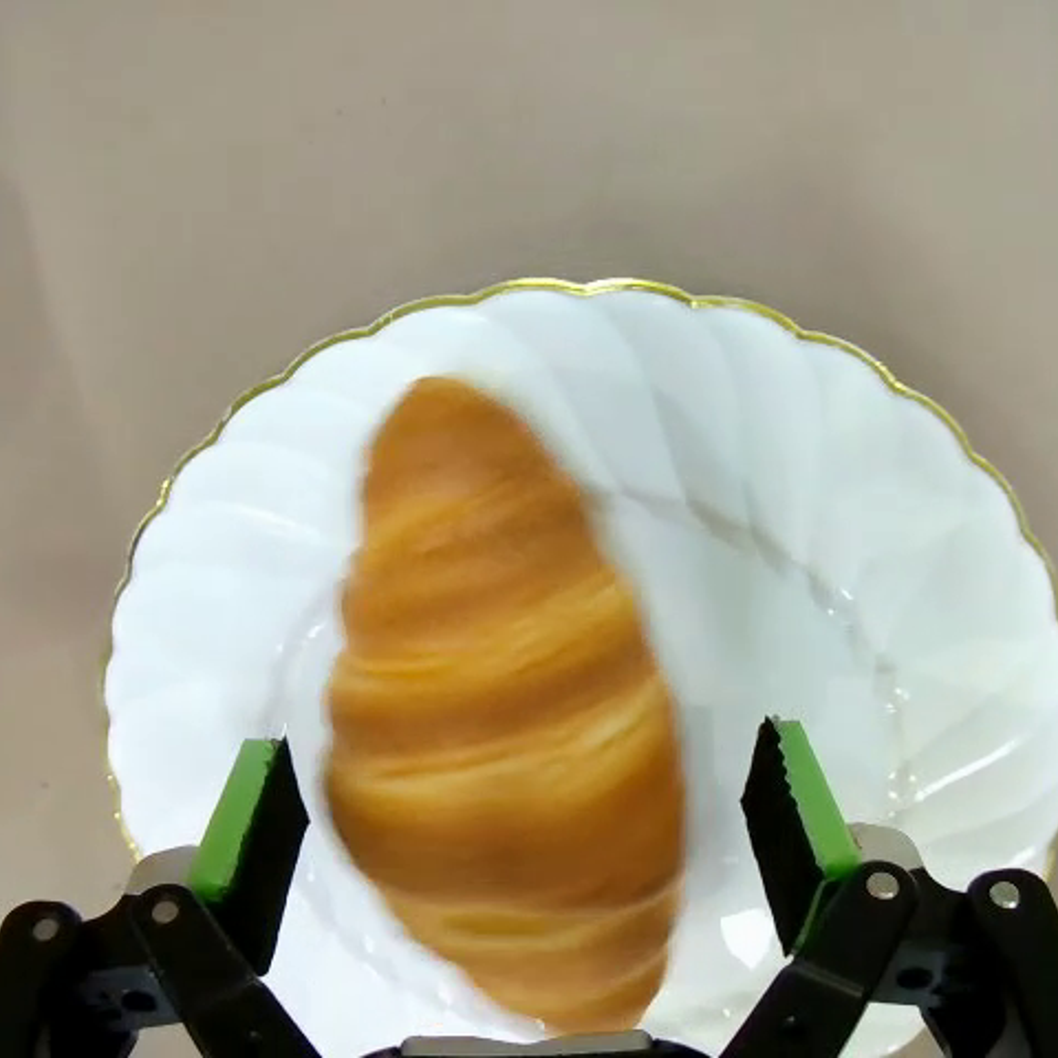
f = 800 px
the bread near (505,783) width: 5.9 cm.
